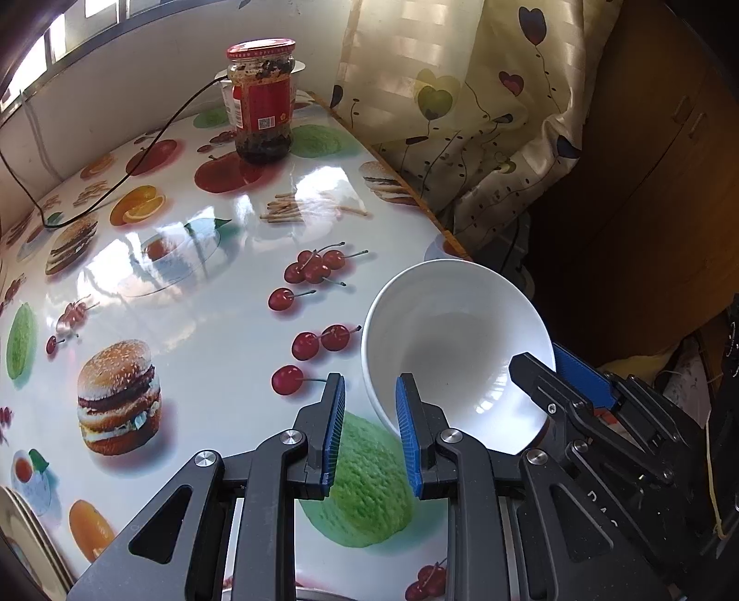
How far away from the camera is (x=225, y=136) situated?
11.35 inches

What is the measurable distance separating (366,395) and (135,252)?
0.781ft

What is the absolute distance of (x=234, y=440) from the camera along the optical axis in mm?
145

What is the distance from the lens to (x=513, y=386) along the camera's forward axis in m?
0.144

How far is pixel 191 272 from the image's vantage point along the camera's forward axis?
7.55 inches

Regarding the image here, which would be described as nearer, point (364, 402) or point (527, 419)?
point (527, 419)

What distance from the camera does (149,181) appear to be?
0.235m

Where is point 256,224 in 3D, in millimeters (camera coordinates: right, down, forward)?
(-95, -72, 222)

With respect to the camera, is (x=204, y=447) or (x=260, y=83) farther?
(x=260, y=83)

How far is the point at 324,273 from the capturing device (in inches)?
8.19

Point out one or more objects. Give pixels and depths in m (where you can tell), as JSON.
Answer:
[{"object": "white bowl", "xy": [453, 333], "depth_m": 0.159}, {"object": "fruit-and-burger printed table", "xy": [208, 278], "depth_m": 0.192}, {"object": "curtain", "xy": [462, 116], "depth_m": 0.316}, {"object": "red-lidded jar", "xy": [263, 102], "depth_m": 0.200}, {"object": "black cable", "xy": [143, 156]}]

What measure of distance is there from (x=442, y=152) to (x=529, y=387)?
0.359 meters

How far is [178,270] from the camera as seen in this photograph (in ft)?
0.625

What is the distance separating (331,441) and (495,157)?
18.22 inches

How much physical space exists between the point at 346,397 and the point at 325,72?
51.3 cm

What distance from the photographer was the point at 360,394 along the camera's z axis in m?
0.172

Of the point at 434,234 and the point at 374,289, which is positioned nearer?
the point at 374,289

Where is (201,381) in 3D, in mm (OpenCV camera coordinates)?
(-108, 47, 158)
